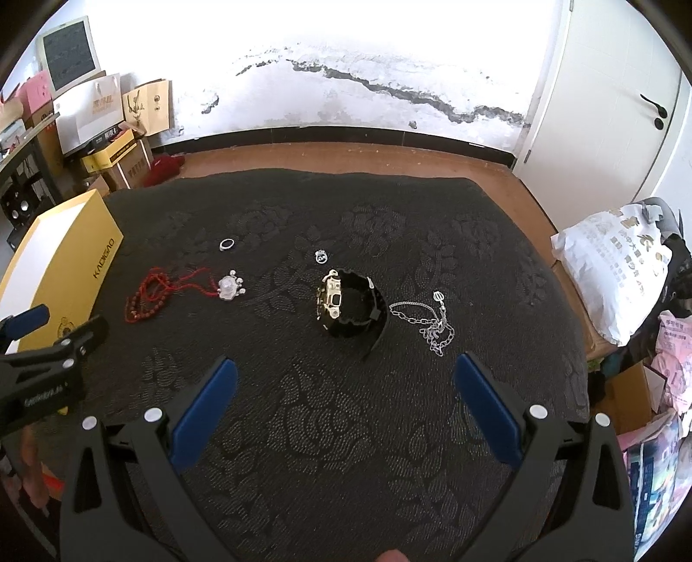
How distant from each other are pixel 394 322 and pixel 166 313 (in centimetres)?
26.0

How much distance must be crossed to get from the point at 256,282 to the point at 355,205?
0.602ft

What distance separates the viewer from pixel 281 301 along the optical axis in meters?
0.28

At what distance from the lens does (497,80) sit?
101.0 cm

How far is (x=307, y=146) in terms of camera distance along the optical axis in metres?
1.38

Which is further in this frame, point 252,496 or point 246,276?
point 246,276

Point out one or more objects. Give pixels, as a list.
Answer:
- watch (346, 303)
- white door (606, 108)
- white printed bag (614, 264)

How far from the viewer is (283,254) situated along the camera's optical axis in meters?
0.32

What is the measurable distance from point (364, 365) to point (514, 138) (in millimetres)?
1838

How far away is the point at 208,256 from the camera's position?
0.31 m

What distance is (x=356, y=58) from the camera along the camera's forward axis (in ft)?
3.32

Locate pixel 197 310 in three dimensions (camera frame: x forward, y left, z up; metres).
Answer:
(0.261, 0.168, -0.031)

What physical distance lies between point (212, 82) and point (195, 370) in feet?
5.21

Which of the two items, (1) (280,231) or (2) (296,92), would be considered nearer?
(1) (280,231)

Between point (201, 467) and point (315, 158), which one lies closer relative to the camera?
point (201, 467)

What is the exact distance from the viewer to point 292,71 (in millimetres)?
1056

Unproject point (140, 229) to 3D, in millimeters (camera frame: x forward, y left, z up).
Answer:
(336, 345, 89)

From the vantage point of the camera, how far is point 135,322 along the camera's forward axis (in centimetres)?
24.3
